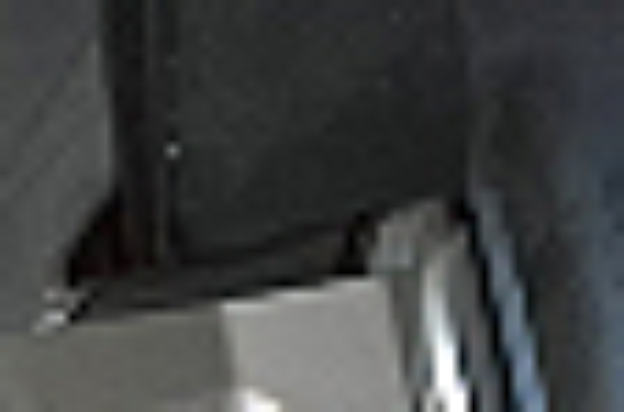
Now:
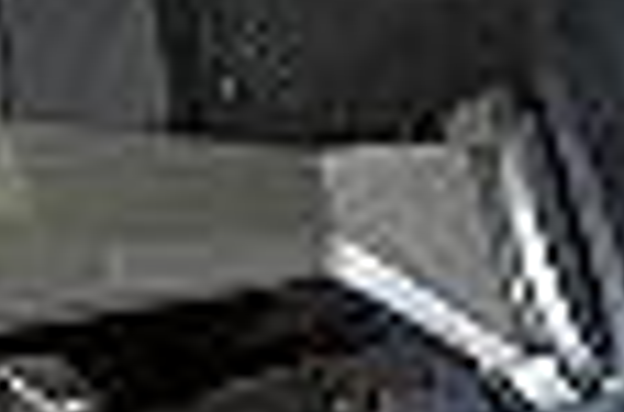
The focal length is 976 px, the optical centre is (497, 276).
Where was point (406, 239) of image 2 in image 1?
[313, 384]
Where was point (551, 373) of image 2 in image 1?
out of view
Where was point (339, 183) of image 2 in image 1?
[242, 329]
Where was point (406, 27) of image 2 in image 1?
[355, 111]
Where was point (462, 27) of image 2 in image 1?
[410, 117]
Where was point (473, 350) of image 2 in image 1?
out of view
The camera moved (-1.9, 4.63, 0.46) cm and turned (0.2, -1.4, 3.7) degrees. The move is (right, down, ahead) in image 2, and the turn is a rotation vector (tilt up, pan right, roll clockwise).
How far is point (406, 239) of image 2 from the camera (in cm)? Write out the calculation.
In image 1: (313, 384)
Lens distortion: small
Corrected for the turn = (313, 384) rotated by (-0.2, 1.4, -3.7) degrees = (345, 398)
Disparity in y = 398 − 239 = 159 px
Pixels from centre = 398 − 276 = 122 px
Depth = (focal length × move down − pixels from centre × move ahead) / disparity = (976 × 4.63 − 122 × 0.46) / 159 = (4518.88 − 56.12) / 159 = 4462.76 / 159 = 28.1 cm
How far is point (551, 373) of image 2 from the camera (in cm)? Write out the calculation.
In image 1: out of view, so can't triangulate
Depth by eye ≈ 34.4 cm
